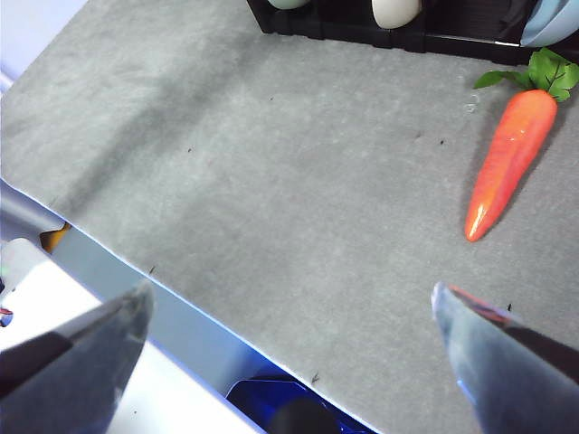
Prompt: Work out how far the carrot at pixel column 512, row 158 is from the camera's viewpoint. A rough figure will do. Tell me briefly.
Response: Roughly 333 millimeters.

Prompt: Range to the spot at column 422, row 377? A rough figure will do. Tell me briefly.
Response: It's 311 millimeters away.

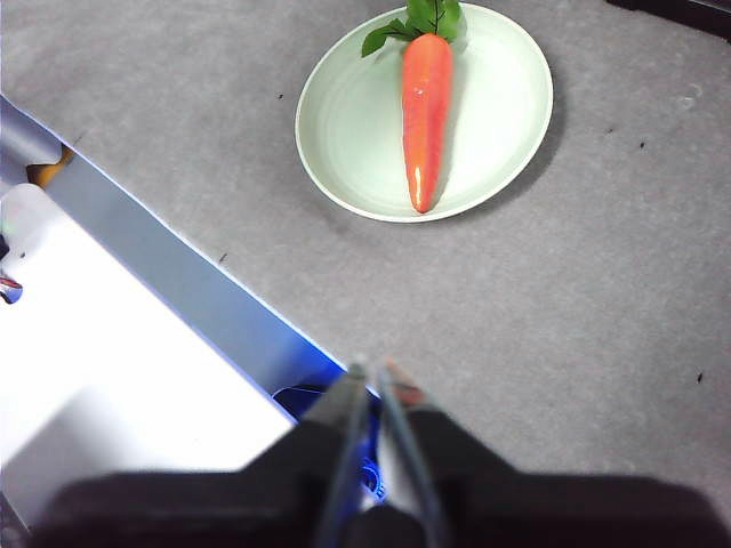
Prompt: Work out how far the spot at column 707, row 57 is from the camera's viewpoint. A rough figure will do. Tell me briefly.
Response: Roughly 380 millimeters.

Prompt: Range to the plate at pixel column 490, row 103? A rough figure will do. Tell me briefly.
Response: It's 409 millimeters away.

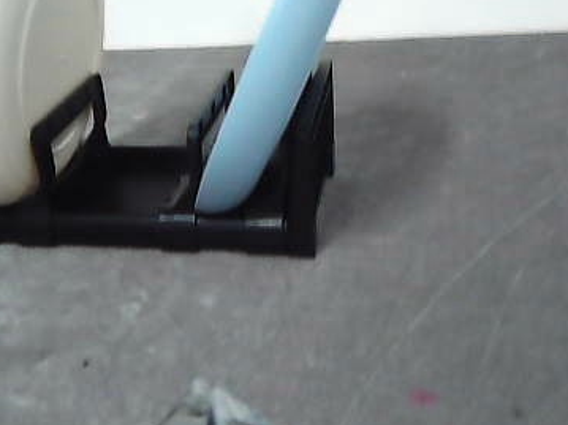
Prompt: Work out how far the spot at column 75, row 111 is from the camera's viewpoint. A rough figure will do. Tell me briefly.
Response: Roughly 464 millimeters.

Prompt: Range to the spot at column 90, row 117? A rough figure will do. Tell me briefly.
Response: It's 506 millimeters away.

